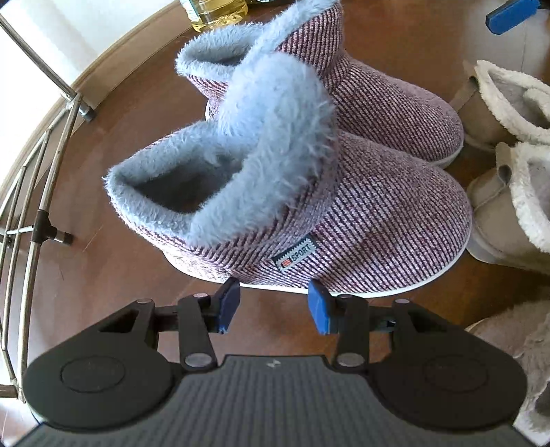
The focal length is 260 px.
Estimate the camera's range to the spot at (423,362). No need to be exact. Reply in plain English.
The image puts the spot at (423,362) at a depth of 5 centimeters.
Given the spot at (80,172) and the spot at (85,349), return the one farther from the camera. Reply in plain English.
Out of the spot at (80,172) and the spot at (85,349), the one further from the camera is the spot at (80,172).
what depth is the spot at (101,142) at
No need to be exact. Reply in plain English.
The range from the camera to the spot at (101,142) is 29 centimeters.
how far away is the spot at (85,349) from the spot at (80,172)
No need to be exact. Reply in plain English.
The vector from the spot at (80,172) to the spot at (85,349) has a length of 34 centimeters.
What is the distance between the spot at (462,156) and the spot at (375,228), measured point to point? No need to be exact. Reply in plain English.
Straight-line distance, the spot at (462,156) to the spot at (375,228): 14 centimeters.
